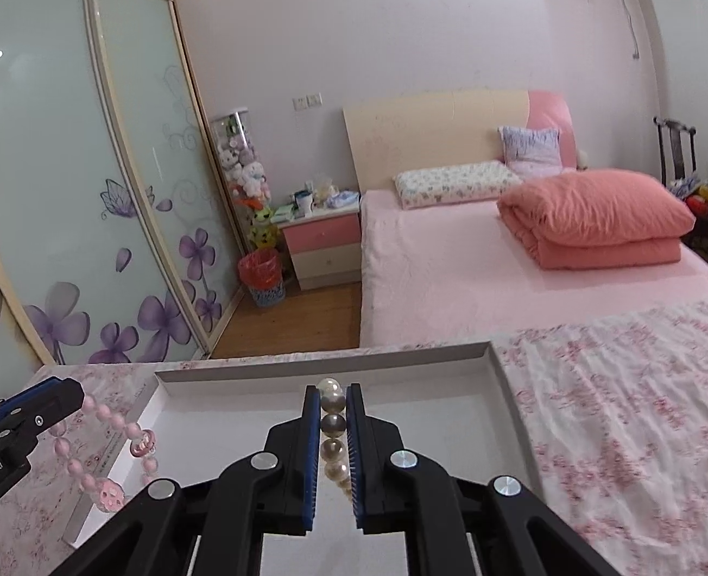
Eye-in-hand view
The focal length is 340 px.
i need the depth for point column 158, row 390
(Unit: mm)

Measured from the camera, point column 158, row 390 is 287 millimeters away.

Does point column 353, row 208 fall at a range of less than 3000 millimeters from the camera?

yes

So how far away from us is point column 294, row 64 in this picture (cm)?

Point column 294, row 64 sits 169 centimeters from the camera.

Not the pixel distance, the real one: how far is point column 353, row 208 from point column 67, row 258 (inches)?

In the real scene, point column 353, row 208 and point column 67, row 258 are separated by 55 inches, point to point.

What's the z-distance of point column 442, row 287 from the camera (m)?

The camera is separated from point column 442, row 287 by 0.97 meters.

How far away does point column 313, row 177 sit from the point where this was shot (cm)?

Measured from the camera, point column 313, row 177 is 203 centimeters away.

